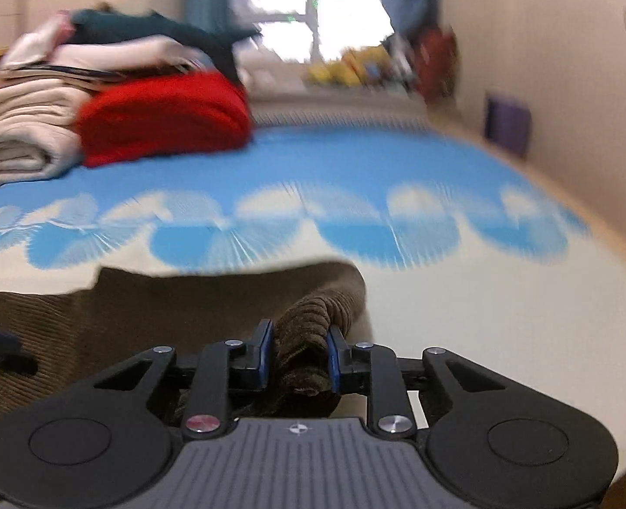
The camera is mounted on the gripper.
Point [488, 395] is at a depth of 63 millimeters.
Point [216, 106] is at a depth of 854 millimeters.
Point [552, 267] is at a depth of 473 millimeters.
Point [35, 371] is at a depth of 252 millimeters.
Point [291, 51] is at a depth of 1963 millimeters.
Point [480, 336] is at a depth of 354 millimeters.
